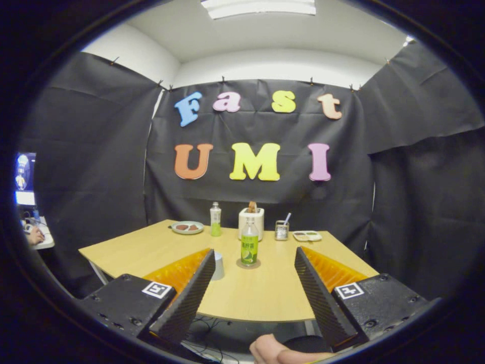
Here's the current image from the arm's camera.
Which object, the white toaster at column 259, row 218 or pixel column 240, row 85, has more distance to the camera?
pixel column 240, row 85
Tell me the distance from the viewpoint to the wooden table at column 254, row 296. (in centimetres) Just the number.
34.2
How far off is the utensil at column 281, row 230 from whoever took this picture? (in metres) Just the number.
0.839
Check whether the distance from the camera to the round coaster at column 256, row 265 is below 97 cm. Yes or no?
yes
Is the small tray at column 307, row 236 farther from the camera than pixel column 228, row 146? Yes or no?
no
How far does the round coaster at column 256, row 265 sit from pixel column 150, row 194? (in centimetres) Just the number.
104.9
